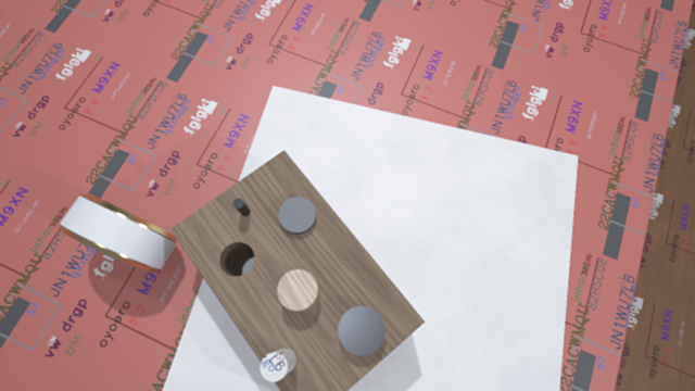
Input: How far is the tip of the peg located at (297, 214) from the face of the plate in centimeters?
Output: 0.7 centimeters
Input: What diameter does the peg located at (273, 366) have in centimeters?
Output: 1.6 centimeters
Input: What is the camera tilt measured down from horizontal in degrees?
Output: 72°
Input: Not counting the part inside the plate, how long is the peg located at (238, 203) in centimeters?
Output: 2.3 centimeters
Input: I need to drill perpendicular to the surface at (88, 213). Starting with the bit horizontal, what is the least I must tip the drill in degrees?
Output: 80°
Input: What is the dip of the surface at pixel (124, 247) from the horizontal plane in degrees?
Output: 40°
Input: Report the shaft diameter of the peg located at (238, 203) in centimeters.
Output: 0.8 centimeters
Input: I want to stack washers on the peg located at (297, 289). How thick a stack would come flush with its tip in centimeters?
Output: 2.2 centimeters
